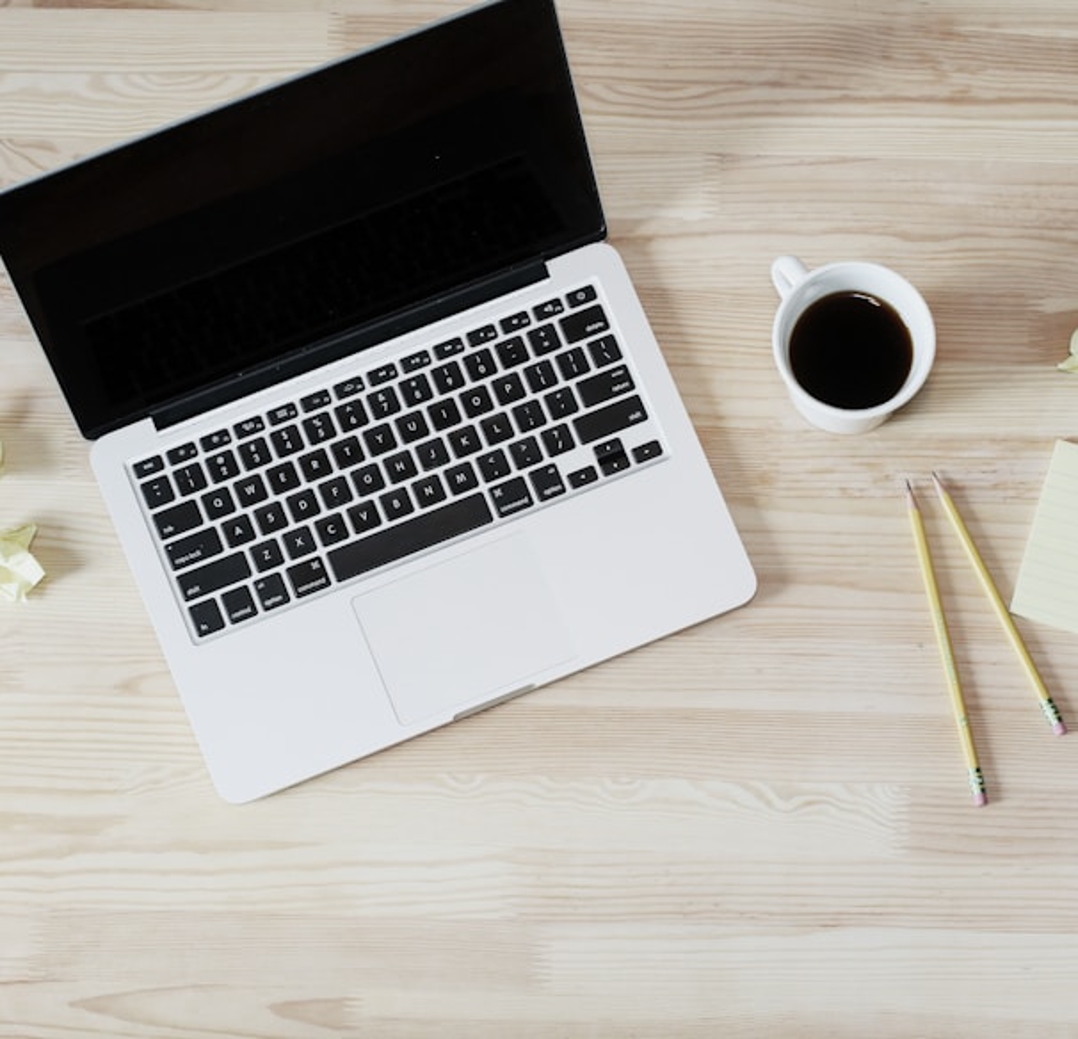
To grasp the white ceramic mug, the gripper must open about 8.8 cm.
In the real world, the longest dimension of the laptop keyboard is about 27.8 cm.
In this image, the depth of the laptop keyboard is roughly 112.7 cm.
